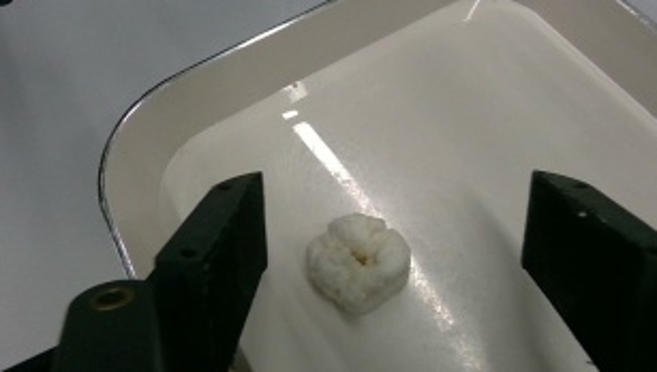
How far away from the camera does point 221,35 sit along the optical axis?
0.522 feet

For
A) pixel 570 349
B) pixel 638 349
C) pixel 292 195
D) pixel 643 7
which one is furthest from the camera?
pixel 643 7

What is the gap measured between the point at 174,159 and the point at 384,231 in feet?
0.214

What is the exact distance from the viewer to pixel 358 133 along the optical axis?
13.5cm

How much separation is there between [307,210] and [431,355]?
1.88 inches

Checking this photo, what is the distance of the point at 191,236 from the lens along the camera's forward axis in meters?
0.071

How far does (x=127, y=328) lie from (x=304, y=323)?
60 millimetres

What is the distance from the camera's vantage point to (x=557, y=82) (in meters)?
0.137

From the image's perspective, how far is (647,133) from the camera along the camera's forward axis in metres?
0.127

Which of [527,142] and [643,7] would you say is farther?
[643,7]

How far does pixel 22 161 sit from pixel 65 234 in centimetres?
3.1

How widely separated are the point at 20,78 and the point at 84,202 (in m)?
0.057

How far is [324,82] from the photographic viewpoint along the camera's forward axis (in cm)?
14.4

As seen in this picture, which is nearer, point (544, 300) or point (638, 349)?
point (638, 349)

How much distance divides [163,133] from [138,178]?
0.048ft

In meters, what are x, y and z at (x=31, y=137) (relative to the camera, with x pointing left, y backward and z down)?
(0.091, -0.147, -0.015)

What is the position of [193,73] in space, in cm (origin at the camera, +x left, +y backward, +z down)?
(3.7, -12.8, -3.1)

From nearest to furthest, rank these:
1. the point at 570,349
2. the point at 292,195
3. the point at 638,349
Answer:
the point at 638,349 < the point at 570,349 < the point at 292,195

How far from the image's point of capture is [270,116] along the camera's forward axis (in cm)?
14.0

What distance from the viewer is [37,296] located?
124mm

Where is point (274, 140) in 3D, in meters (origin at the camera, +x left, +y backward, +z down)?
(0.015, -0.136, -0.013)

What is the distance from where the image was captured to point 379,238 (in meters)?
0.110

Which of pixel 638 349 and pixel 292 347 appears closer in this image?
pixel 638 349
